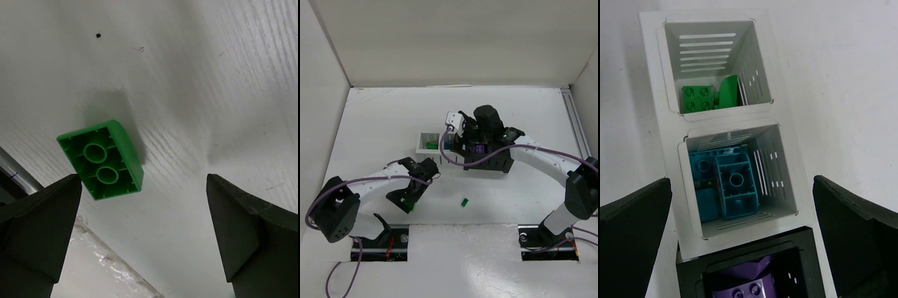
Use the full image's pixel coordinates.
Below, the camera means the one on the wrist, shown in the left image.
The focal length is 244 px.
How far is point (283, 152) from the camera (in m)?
0.149
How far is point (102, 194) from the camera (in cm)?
15.2
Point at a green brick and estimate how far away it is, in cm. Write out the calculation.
Position in the image: (103, 162)
Opposite edges: (78, 174), (133, 146)
Span in the image = √((133 - 78)² + (174 - 146)²) = 62 px
Real span ≈ 3.7 cm
Distance = focal length × real span / span in the image = 244 × 3.7 / 62 = 14.6 cm
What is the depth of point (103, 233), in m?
0.206
